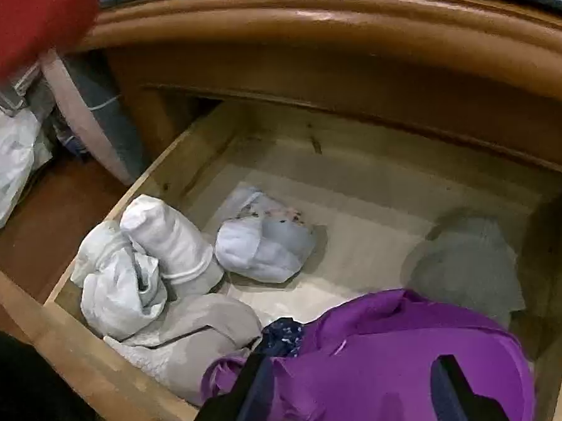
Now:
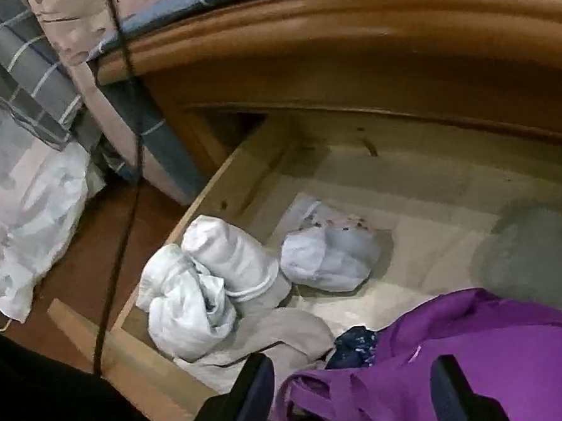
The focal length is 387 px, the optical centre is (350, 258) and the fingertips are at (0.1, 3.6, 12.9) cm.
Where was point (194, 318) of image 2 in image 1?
[126, 297]
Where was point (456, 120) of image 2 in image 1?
[404, 125]
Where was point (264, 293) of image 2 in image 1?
[197, 278]
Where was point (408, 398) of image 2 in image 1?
[331, 389]
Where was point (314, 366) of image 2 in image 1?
[240, 353]
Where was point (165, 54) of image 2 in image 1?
[129, 30]
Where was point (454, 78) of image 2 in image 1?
[406, 84]
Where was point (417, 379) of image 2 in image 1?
[341, 372]
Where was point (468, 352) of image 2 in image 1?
[394, 350]
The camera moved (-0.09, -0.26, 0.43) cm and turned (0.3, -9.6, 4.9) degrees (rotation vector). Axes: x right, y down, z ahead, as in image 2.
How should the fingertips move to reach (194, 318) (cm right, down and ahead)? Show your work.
In image 1: (126, 297)
Lens distortion: too large to triangulate
Depth by eye ~ 23.5 cm
Right of the camera ~ -10.2 cm
Down from the camera ~ 3.9 cm
Offset = (right, down, depth) - fingertips = (-10.2, 3.9, 23.5) - (0.1, 3.6, 12.9) = (-10.3, 0.3, 10.6) cm
Is that point where the fingertips would close? no
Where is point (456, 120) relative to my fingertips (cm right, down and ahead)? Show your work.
In image 1: (404, 125)
Lens distortion: too large to triangulate
Depth by eye ~ 18.8 cm
Right of the camera ~ 5.6 cm
Down from the camera ~ -7.2 cm
Offset = (right, down, depth) - fingertips = (5.6, -7.2, 18.8) - (0.1, 3.6, 12.9) = (5.5, -10.8, 5.9) cm
Is that point where the fingertips would close? no
